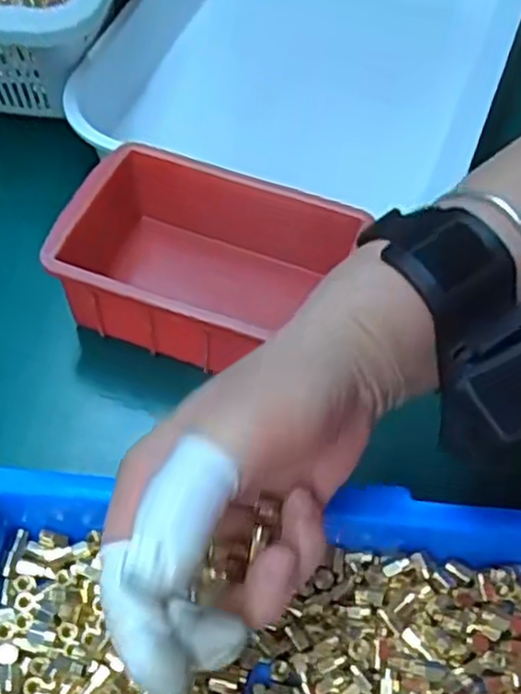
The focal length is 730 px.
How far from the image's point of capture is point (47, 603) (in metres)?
0.299

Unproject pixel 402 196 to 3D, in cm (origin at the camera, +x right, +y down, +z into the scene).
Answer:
(15.4, -15.8, 83.8)

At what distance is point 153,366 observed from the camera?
0.393m

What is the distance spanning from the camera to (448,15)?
0.661 m

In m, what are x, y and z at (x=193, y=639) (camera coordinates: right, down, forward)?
(-0.020, 0.090, 0.213)

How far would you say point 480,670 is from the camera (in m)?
0.295

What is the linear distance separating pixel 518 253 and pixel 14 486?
215 mm

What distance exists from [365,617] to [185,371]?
0.158m

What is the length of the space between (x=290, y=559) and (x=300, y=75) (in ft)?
1.969

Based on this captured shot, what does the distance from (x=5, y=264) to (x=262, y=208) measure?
0.604ft

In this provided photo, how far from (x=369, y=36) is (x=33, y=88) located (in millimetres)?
350

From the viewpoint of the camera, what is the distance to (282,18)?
68.3cm

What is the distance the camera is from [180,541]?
0.588 feet

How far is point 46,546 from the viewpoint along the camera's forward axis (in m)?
0.318

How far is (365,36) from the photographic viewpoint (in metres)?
0.699

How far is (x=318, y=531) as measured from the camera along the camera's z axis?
240 mm

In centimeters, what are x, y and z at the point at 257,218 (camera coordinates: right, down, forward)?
(-0.2, -6.7, 41.3)
